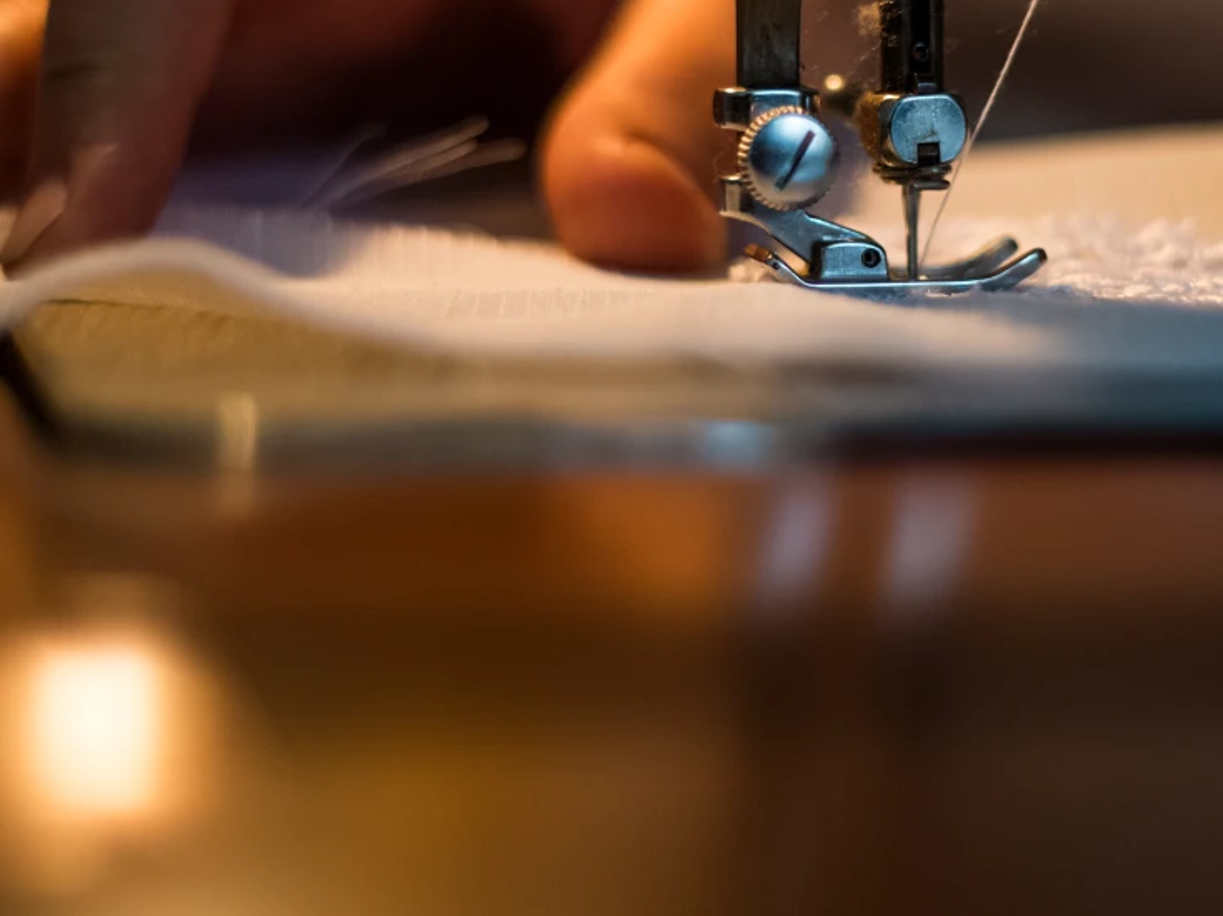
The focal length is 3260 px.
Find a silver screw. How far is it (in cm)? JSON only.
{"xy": [787, 159], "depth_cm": 31.7}
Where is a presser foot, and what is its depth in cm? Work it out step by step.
Position in the image: (865, 255)
Opposite edges: (722, 212), (1032, 275)
Size in the image = √((1032 − 722)² + (275 − 212)²) = 316 px
Real size ≈ 3.2 cm
Depth = focal length × real size ÷ size in the image = 3260 × 3.2 ÷ 316 = 33.0 cm
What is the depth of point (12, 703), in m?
0.233
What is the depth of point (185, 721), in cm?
23.0
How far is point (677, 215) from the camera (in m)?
0.351
